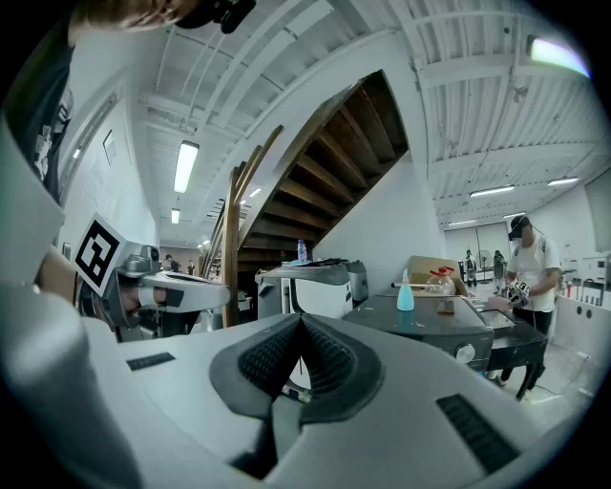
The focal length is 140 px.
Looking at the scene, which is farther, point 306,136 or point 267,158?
point 267,158

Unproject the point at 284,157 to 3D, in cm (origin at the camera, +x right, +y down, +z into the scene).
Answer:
(-17.2, -74.4, 114.5)

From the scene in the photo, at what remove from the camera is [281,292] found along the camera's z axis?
941 mm

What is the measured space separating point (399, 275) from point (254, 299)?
1.997 meters

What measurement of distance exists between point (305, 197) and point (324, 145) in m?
0.571

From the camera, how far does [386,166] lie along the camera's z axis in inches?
67.40

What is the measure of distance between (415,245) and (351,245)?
867 millimetres

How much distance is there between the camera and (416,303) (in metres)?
0.654

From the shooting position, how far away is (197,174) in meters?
1.961

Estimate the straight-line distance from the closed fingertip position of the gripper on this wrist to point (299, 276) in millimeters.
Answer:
826

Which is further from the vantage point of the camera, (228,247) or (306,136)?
(228,247)

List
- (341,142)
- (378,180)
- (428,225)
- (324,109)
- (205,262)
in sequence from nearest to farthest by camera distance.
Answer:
1. (324,109)
2. (341,142)
3. (428,225)
4. (378,180)
5. (205,262)

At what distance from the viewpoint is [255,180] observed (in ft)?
6.594

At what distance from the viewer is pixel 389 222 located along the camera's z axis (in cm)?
175.1

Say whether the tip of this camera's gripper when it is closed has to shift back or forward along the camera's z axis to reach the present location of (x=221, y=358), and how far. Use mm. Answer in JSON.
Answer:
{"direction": "back", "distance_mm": 60}

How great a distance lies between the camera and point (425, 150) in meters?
1.310

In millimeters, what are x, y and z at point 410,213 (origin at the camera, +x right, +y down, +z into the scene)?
(1377, -373, 1614)

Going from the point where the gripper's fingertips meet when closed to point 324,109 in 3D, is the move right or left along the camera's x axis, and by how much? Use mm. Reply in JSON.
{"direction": "right", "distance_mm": 161}

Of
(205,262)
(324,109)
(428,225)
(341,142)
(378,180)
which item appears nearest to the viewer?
(324,109)

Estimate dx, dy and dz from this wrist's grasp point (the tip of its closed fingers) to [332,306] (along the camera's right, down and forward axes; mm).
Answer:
(180, 342, 725)

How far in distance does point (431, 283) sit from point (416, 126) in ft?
5.023

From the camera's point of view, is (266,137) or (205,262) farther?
(205,262)

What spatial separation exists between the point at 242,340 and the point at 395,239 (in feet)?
6.702

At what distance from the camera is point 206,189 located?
7.987 feet

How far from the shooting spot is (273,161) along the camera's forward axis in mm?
1613

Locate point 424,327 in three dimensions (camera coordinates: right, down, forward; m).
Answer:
(0.437, 0.311, 0.388)

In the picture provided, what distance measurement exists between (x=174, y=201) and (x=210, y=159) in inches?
69.46
